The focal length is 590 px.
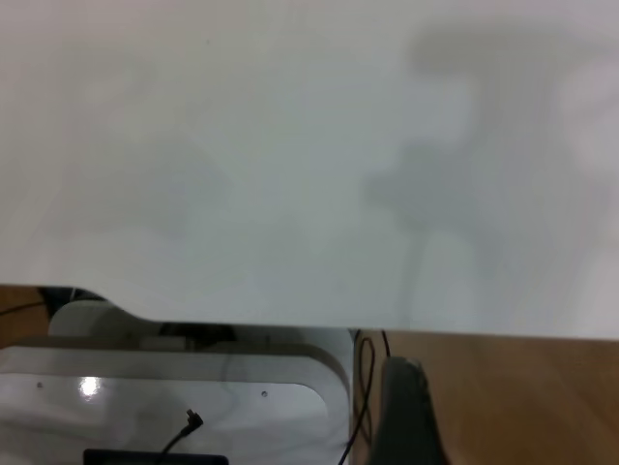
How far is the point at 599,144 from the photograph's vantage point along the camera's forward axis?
373 mm

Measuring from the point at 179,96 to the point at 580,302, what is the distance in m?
0.303

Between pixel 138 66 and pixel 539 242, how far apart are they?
0.287m

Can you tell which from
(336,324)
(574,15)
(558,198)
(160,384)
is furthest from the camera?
(160,384)

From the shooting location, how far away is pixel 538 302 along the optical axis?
1.336 ft

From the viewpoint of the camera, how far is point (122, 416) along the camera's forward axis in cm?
56.0

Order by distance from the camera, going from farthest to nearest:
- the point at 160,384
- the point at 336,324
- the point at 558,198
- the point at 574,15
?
1. the point at 160,384
2. the point at 336,324
3. the point at 558,198
4. the point at 574,15

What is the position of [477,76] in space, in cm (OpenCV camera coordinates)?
(10.7, -10.0, 36.7)

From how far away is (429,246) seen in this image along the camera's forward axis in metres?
0.402

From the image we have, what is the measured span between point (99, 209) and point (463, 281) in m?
0.259

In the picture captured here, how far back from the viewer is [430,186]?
0.390 metres

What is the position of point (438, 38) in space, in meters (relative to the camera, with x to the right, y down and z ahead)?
(0.082, -0.122, 0.362)

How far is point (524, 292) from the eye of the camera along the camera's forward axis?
406mm

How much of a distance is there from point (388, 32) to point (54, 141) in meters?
0.233

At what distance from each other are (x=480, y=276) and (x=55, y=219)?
300mm

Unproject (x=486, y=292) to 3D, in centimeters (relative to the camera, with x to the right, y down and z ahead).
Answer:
(12.6, 3.7, 40.8)

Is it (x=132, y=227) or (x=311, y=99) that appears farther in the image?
(x=132, y=227)

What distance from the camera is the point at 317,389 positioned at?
0.537 metres

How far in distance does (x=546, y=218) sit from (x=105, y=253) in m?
0.305

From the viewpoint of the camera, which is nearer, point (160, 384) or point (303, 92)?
point (303, 92)

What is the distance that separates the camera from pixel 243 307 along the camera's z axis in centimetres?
42.7

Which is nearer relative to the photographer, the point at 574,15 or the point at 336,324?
the point at 574,15

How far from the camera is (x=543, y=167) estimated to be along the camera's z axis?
38.0 centimetres
